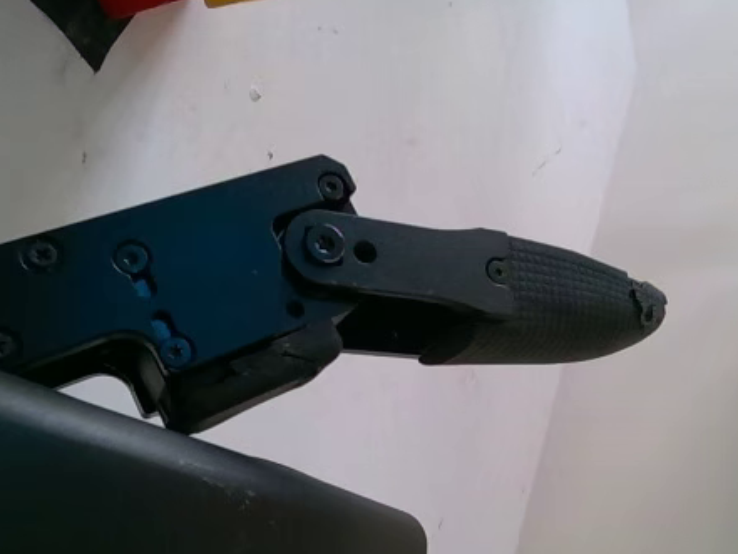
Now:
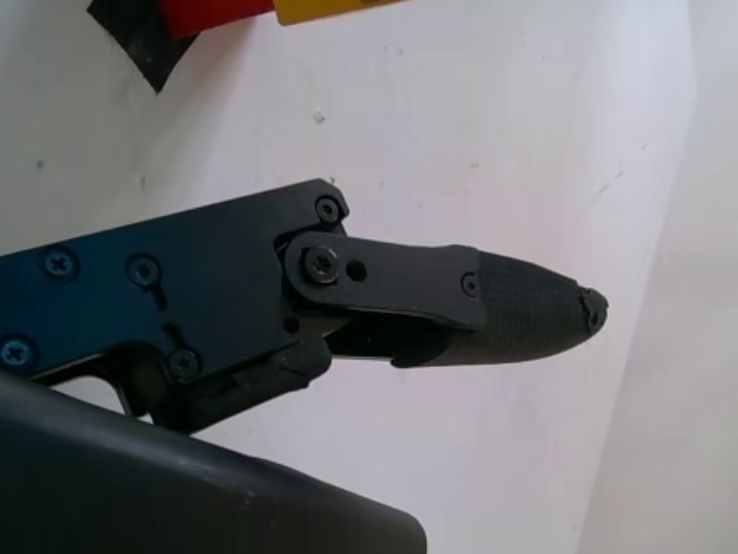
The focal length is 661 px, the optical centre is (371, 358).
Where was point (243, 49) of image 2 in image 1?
[177, 29]
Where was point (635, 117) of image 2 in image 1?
[572, 94]
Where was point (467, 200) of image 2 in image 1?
[406, 174]
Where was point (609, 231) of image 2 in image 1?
[550, 205]
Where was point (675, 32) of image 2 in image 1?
[610, 11]
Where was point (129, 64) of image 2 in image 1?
[67, 44]
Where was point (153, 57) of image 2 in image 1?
[90, 38]
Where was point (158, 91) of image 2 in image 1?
[96, 70]
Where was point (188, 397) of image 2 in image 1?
on the gripper
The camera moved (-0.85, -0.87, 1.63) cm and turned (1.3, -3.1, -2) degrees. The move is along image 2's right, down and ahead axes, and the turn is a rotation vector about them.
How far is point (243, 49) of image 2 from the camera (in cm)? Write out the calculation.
Same point in image 1: (177, 29)
Lens distortion: small
With the camera's turn undone = (177, 29) rotated by (-1.3, 3.1, 2) degrees = (228, 46)
Shift in x = 228 - 243 = -15 px
Pixels from centre = 228 - 371 = -143 px
Depth = (focal length · move right - pixels from centre · move ahead) / shift = (661 · (-0.85) - (-143) · 1.63) / (-15) = (-561.85 - (-233.09)) / (-15) = -328.76 / (-15) = 21.9 cm
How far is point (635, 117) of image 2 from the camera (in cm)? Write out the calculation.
Same point in image 1: (572, 94)
Lens distortion: small
With the camera's turn undone = (572, 94) rotated by (-1.3, 3.1, 2) degrees = (619, 114)
Shift in x = 619 - 635 = -16 px
Pixels from centre = 619 - 371 = 248 px
Depth = (focal length · move right - pixels from centre · move ahead) / shift = (661 · (-0.85) - 248 · 1.63) / (-16) = (-561.85 - 404.24) / (-16) = -966.09 / (-16) = 60.4 cm
